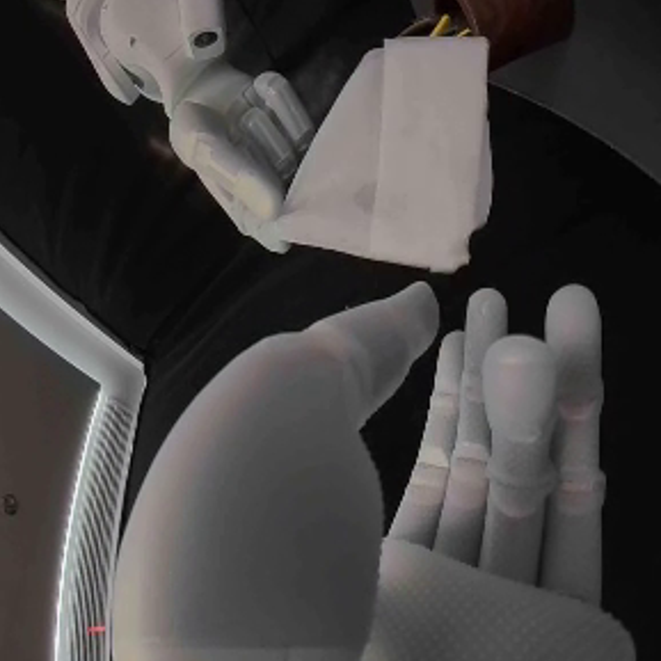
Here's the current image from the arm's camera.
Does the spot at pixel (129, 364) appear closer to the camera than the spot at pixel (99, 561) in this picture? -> No
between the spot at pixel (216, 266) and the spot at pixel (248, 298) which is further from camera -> The spot at pixel (216, 266)
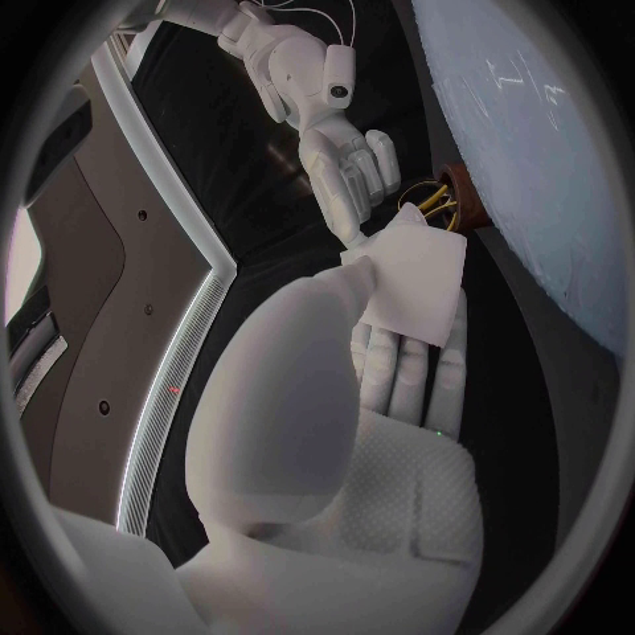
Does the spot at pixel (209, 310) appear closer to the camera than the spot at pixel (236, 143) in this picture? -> No
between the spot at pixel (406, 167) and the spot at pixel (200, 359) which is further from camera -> The spot at pixel (200, 359)
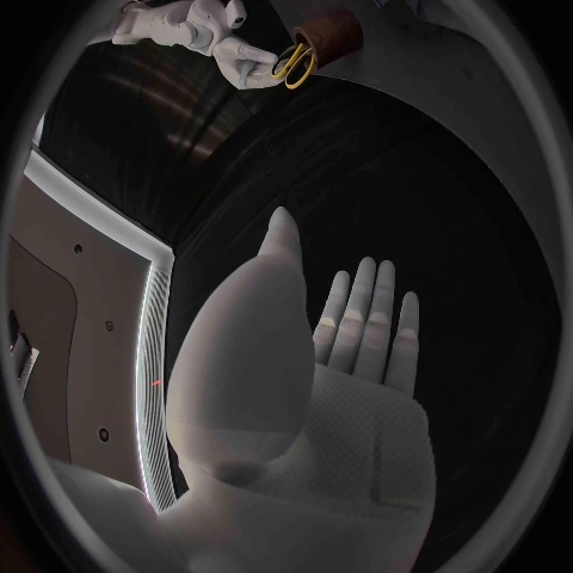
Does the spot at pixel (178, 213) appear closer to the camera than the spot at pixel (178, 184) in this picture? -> No
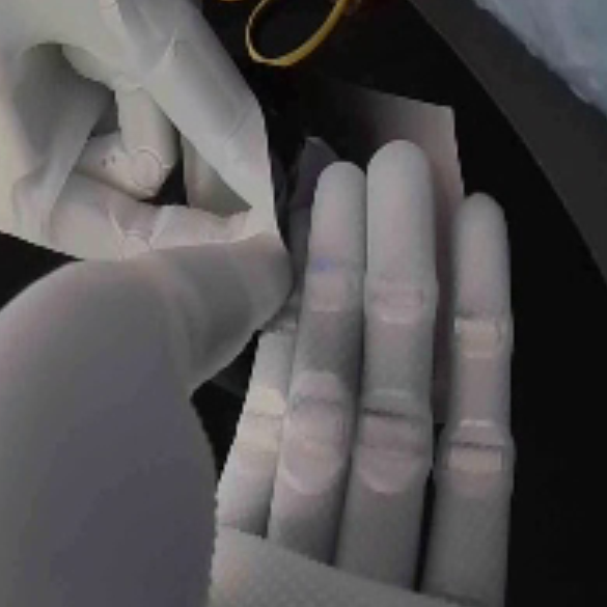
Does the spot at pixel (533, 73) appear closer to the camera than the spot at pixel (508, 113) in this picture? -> Yes
